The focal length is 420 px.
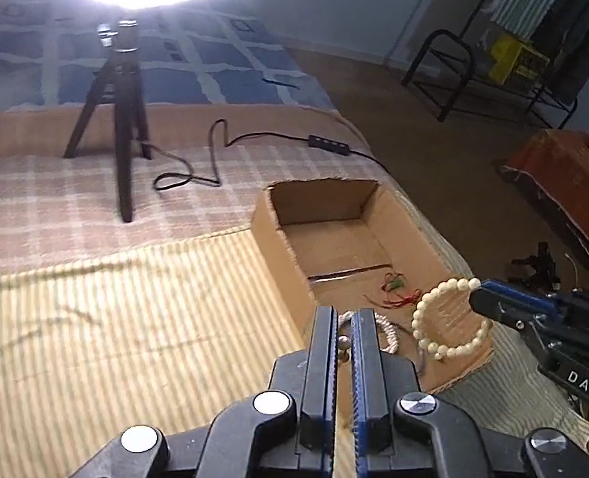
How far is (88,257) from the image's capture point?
1.225ft

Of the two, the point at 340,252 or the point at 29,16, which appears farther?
the point at 29,16

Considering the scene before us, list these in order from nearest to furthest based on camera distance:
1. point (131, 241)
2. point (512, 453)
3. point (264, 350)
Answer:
1. point (512, 453)
2. point (264, 350)
3. point (131, 241)

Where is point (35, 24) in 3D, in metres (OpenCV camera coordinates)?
(-0.535, -0.411, 0.651)

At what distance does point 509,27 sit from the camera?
5.612ft

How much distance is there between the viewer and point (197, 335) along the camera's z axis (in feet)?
1.190

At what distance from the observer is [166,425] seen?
297mm

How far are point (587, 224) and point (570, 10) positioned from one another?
1.215m

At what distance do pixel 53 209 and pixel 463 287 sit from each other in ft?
1.289

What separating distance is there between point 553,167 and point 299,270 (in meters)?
1.560

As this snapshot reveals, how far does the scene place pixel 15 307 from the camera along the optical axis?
308 millimetres

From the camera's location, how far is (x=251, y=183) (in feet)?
1.758

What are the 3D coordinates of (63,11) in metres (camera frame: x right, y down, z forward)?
(-0.525, -0.482, 0.729)

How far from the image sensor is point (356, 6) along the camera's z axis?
1.801m

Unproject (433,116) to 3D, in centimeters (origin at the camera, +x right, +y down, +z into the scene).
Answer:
(65.3, -57.9, 186.6)

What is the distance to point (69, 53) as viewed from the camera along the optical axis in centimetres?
63.0

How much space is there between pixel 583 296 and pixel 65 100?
2.180 ft

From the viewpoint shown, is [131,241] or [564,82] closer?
[131,241]

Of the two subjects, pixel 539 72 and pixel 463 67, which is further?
pixel 539 72

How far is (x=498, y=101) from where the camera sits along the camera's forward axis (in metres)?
2.565

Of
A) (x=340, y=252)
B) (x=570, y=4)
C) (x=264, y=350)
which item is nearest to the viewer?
(x=264, y=350)

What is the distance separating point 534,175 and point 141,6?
1.697 m

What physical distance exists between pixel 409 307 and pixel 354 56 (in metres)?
1.885
